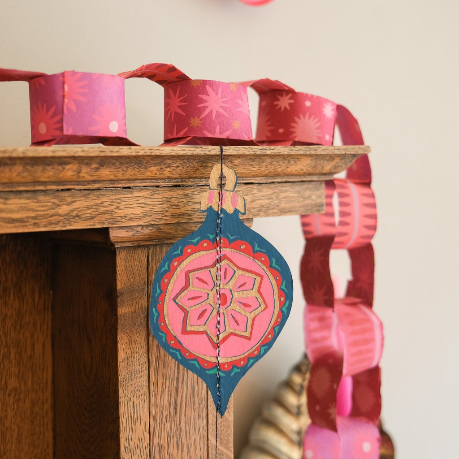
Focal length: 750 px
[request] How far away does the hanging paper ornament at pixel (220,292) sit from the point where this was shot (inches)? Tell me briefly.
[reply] Measured from the camera, the hanging paper ornament at pixel (220,292) is 15.3 in away.
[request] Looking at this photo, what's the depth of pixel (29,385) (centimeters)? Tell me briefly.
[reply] Seen from the camera, pixel (29,385) lies at a depth of 48.5 cm.
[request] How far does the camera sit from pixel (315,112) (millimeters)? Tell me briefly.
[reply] Pixel (315,112) sits 447 mm from the camera.
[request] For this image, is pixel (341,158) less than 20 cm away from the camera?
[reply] no
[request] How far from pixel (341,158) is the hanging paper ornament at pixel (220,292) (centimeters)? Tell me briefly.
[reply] Between the hanging paper ornament at pixel (220,292) and pixel (341,158), the distance is 11.1 cm.
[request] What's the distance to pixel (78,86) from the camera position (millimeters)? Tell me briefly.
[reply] The distance between the lens and pixel (78,86) is 374 mm.
